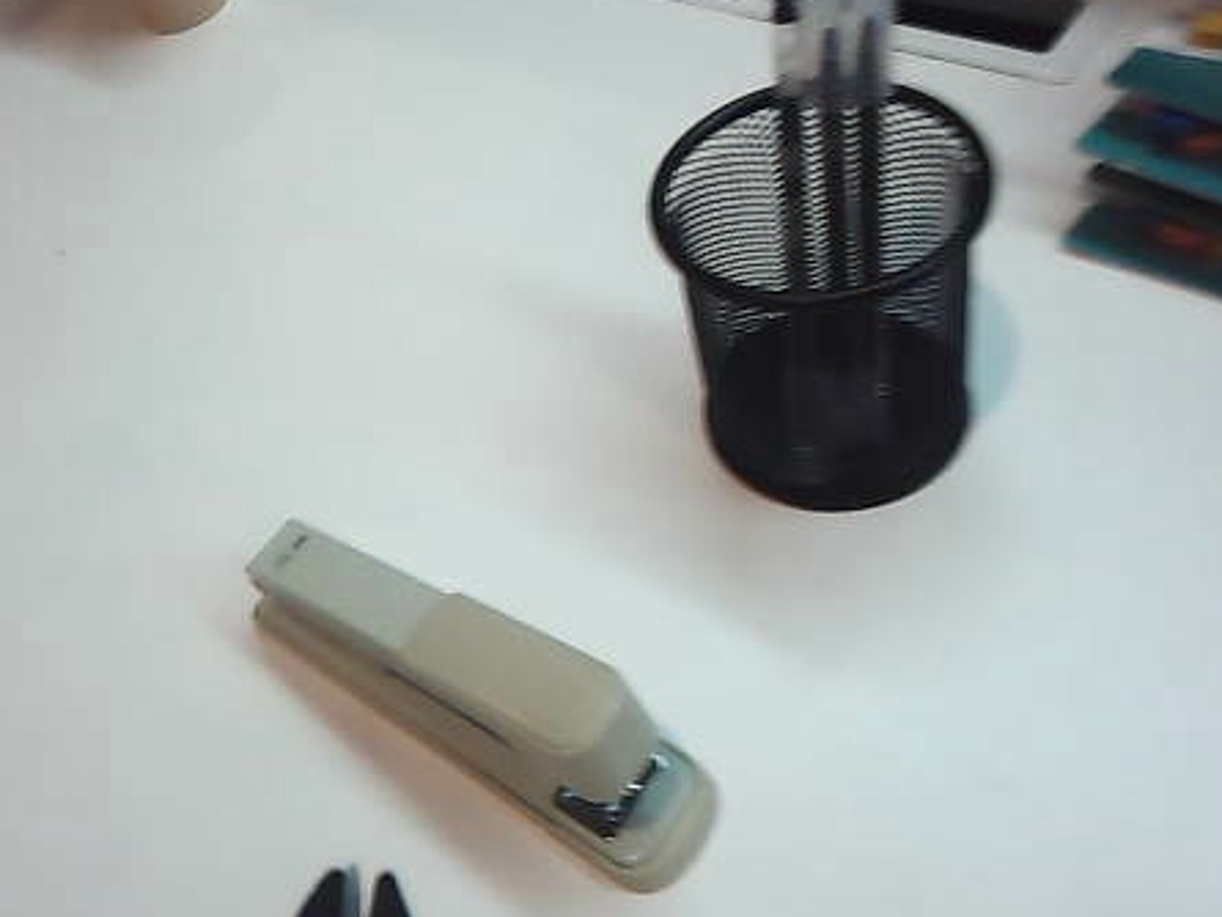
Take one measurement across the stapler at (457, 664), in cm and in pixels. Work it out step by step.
Physical span ≈ 16.0 cm
Edge pixels: (275, 535), (707, 842)
Span in the image = √((707 - 275)² + (842 - 535)²) = 530 px
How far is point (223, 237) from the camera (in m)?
0.558
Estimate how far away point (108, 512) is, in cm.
46.8
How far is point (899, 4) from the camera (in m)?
0.535
